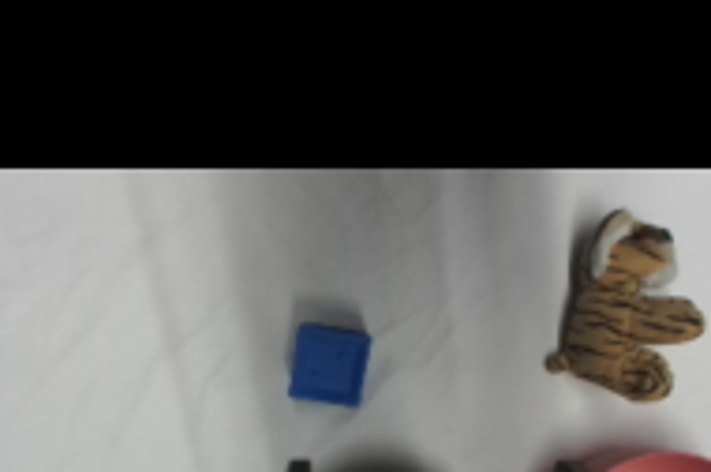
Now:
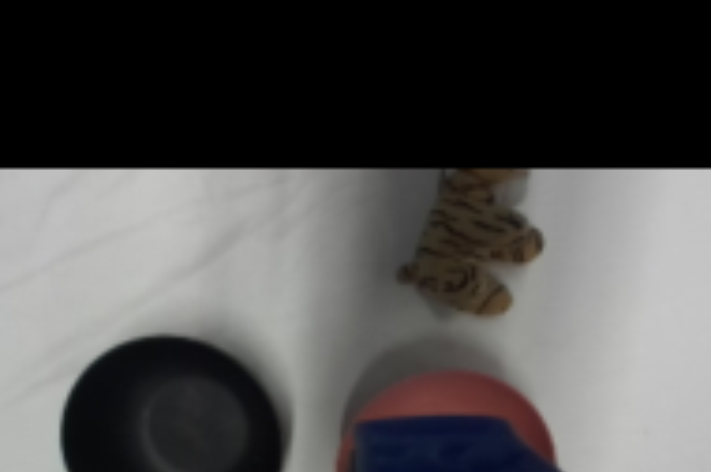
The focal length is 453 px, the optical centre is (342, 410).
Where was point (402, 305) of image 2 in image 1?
[555, 391]
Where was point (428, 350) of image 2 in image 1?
[588, 424]
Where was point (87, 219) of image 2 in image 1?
[246, 393]
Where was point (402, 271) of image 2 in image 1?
[550, 362]
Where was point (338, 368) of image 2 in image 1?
[506, 463]
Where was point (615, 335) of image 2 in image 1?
out of view
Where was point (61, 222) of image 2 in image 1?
[223, 403]
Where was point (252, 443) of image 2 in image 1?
out of view
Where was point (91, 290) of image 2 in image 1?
[263, 454]
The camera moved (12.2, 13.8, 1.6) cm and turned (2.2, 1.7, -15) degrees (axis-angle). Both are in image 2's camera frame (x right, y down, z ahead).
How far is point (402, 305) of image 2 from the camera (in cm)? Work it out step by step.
Same point in image 1: (555, 391)
Lens distortion: small
Without the rotation = (555, 391) rotated by (-2.2, -1.7, 15) degrees = (535, 462)
Shift in y = 462 − 305 = 157 px
Pixels from centre = 462 − 410 = 52 px
Depth = (focal length × move down − pixels from centre × move ahead) ÷ shift = (453 × 13.8 − 52 × 1.6) ÷ 157 = (6251.4 − 83.2) ÷ 157 = 6168.2 ÷ 157 = 39.3 cm
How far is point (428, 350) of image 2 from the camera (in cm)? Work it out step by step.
Same point in image 1: (588, 424)
Lens distortion: small
Without the rotation = (588, 424) rotated by (-2.2, -1.7, 15) degrees = (558, 502)
Shift in y = 502 − 350 = 152 px
Pixels from centre = 502 − 410 = 92 px
Depth = (focal length × move down − pixels from centre × move ahead) ÷ shift = (453 × 13.8 − 92 × 1.6) ÷ 152 = (6251.4 − 147.2) ÷ 152 = 6104.2 ÷ 152 = 40.2 cm
